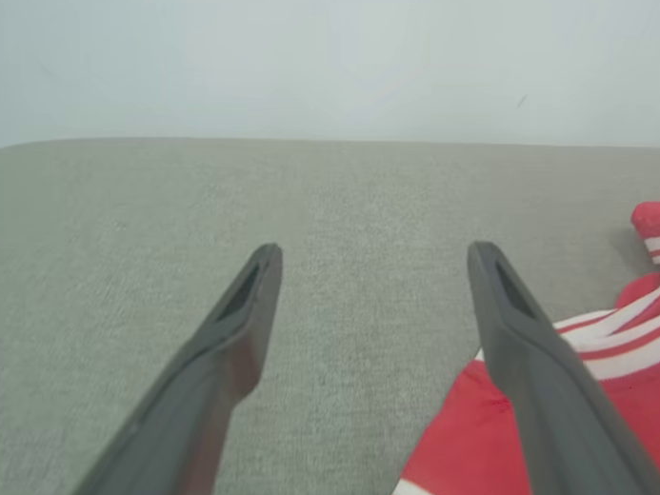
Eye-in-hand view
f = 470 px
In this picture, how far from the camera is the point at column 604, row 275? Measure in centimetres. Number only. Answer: 26.9
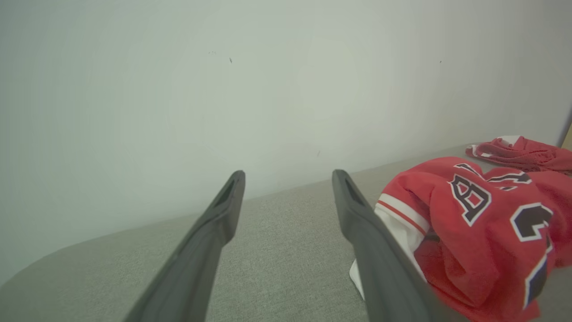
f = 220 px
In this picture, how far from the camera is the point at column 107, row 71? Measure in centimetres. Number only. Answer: 39.5
